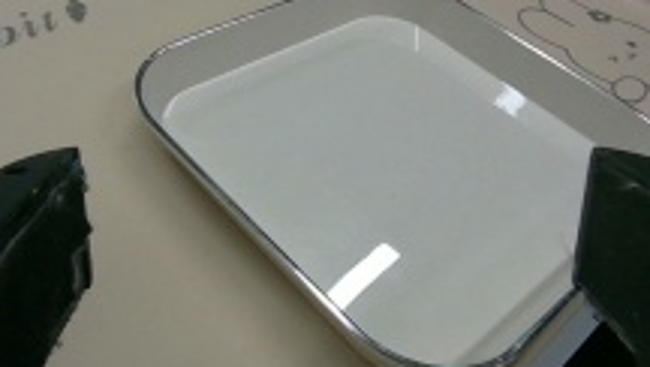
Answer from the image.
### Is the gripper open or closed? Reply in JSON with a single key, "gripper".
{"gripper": "open"}

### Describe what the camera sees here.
A shiny white tray with rounded corners and a dark rim sits on a beige surface, and nothing can be seen inside it. The surface has some printed lettering and a line drawing of a cartoon animal. Two dark gripper fingers come in from the left and right edges of the view.

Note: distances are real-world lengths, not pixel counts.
### Pixel (x=519, y=67) to pixel (x=287, y=194), how far? Answer in a sentence.
I get 13.1 centimetres.

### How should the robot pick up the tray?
Grip it gently by its raised rim and keep it level while lifting.

### Give me the depth of the dish at (x=407, y=175). Tell me briefly.
Looks like 24.3 centimetres.

### What is the distance between the dish at (x=407, y=175) and pixel (x=266, y=194), measured point to point? Answer in a sentence.
I get 5.4 centimetres.

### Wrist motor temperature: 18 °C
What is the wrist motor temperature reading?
18 °C

